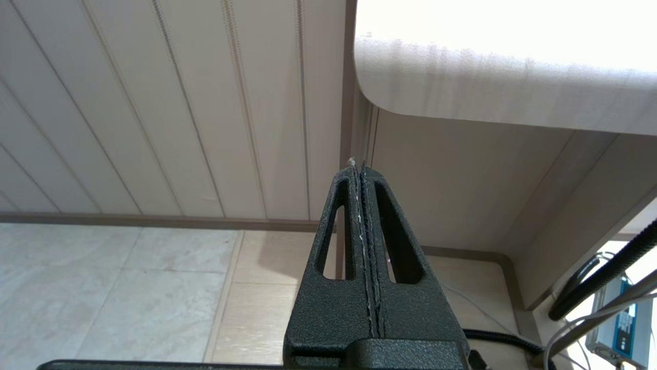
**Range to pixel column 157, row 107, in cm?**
68.4 cm or so.

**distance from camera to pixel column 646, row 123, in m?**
0.228 m.

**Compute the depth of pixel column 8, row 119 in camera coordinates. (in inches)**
Looks like 28.4 in.

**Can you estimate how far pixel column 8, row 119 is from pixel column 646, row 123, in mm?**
approx 1050 mm

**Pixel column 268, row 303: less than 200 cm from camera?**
yes

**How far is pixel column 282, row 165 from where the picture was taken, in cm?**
Around 78.2 cm.

